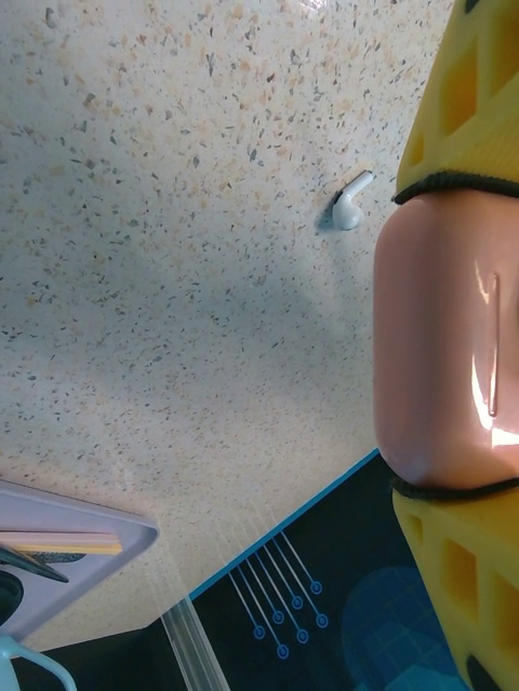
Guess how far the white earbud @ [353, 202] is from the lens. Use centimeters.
~23.2 cm
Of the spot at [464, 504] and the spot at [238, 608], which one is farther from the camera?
the spot at [238, 608]
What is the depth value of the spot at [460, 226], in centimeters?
~7.3 cm
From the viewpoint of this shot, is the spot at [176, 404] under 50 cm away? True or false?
true
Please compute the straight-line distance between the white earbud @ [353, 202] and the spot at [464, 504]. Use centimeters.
~19.5 cm
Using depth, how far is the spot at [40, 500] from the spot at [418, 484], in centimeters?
~25.3 cm
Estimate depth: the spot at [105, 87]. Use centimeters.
~13.5 cm
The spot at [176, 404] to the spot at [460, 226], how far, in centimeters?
~22.9 cm
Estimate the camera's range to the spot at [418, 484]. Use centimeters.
~7.7 cm
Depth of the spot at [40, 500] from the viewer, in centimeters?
~25.6 cm
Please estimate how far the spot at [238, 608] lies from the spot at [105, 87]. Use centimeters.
~73.0 cm
